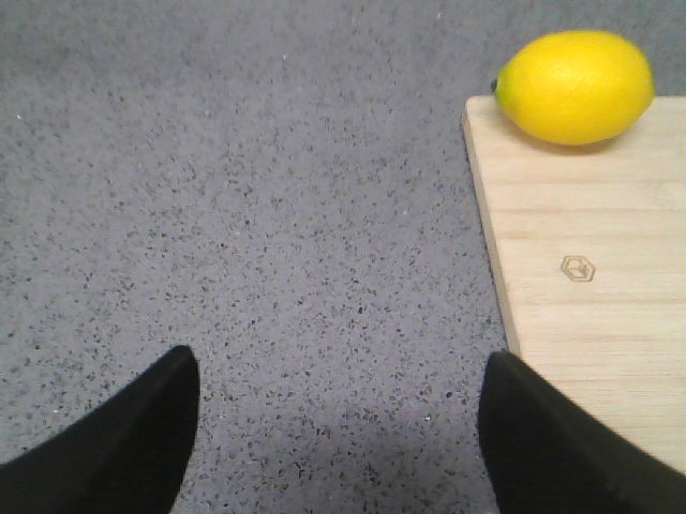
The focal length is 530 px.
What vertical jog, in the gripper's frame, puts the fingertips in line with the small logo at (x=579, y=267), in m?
Down: 0.043m

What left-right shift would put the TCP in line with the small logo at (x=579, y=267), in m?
Right: 0.128m

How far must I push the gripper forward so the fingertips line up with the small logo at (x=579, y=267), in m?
0.159m

